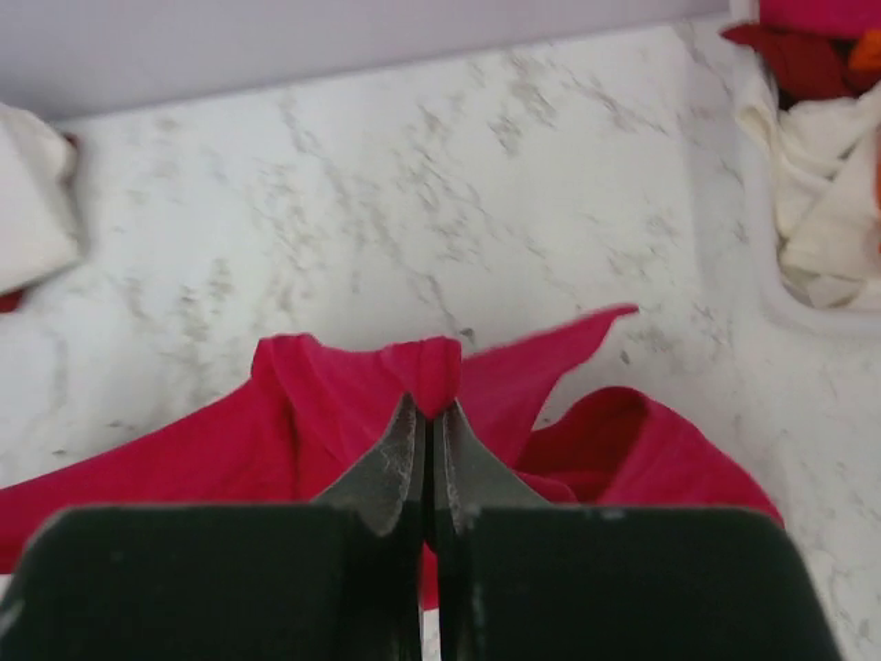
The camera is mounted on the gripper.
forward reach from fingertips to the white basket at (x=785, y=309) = 13.2 centimeters
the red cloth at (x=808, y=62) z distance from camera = 34.8 centimeters
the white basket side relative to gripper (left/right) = Right
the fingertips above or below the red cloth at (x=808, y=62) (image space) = Below
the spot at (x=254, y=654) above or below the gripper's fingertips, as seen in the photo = Below
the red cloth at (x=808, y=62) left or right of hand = Right
